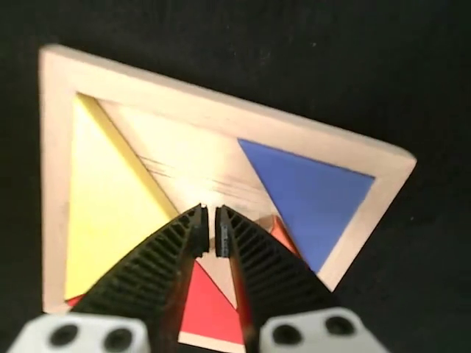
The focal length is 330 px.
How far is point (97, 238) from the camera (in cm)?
13.6
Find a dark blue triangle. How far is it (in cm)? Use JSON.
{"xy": [309, 191], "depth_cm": 12.2}
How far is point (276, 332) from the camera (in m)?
0.075
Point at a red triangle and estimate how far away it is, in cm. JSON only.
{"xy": [213, 306], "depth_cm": 15.2}
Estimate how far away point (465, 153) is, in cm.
11.8
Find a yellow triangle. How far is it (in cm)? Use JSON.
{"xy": [102, 214], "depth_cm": 13.0}
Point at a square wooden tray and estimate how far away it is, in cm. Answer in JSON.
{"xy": [221, 112], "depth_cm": 10.9}
